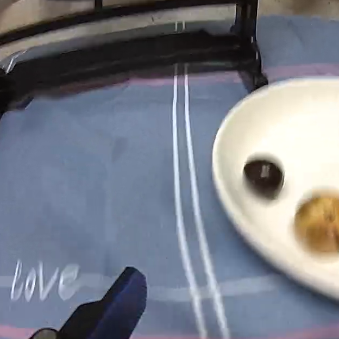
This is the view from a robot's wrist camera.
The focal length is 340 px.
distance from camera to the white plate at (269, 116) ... 290 mm
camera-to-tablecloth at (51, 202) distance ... 271 mm
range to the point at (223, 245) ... 214 mm
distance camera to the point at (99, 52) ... 378 mm
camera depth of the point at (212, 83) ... 392 mm
